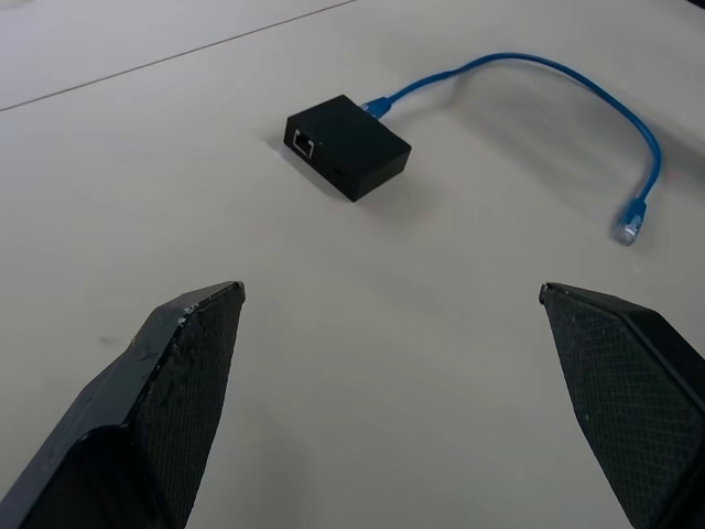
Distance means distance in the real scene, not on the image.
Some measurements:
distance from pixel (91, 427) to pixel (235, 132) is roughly 200 mm
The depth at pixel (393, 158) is 223 mm.
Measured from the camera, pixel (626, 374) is 70 mm away.
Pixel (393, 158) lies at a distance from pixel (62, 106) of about 167 mm.
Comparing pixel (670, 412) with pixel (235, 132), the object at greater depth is pixel (235, 132).
